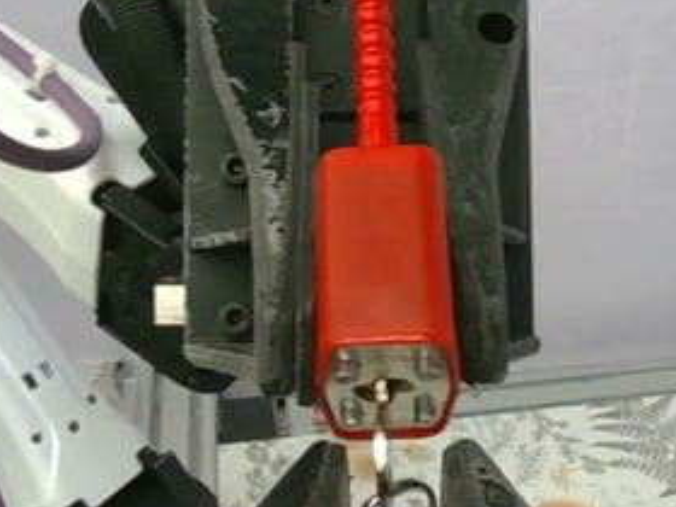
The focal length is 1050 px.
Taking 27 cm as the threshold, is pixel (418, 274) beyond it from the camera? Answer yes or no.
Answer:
no
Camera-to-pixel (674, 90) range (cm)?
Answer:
77.7 cm
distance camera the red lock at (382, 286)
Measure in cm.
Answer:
13.2 cm
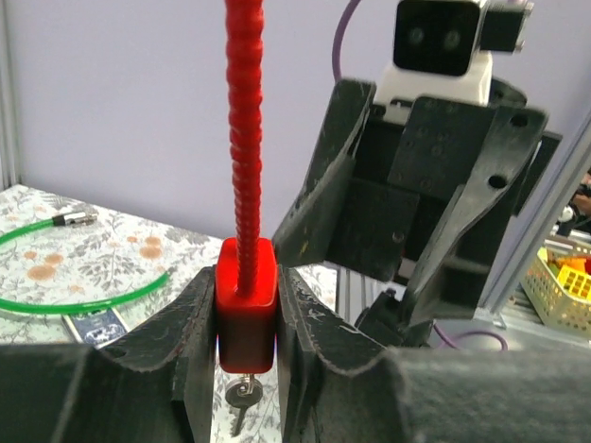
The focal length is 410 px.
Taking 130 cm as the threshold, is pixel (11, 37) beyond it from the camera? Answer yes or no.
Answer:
no
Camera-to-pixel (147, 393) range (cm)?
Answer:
4.5 cm
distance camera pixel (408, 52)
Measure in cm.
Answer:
22.7 cm
